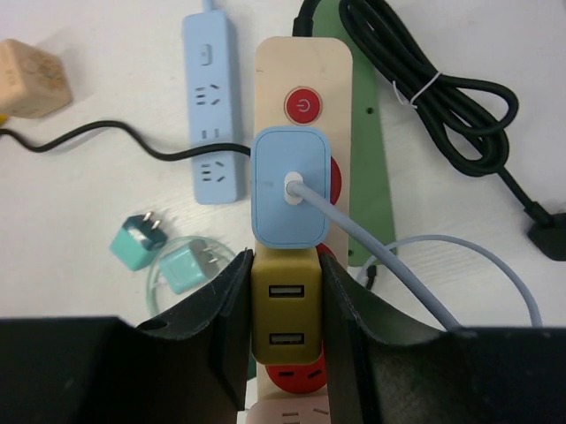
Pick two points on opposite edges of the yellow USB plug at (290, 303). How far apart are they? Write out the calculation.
Real span ≈ 1.8 cm
Opposite edges: (252, 303), (321, 303)
Apparent span = 321 − 252 = 69 px
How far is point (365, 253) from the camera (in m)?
0.299
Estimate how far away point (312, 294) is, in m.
0.096
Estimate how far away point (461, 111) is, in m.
0.259
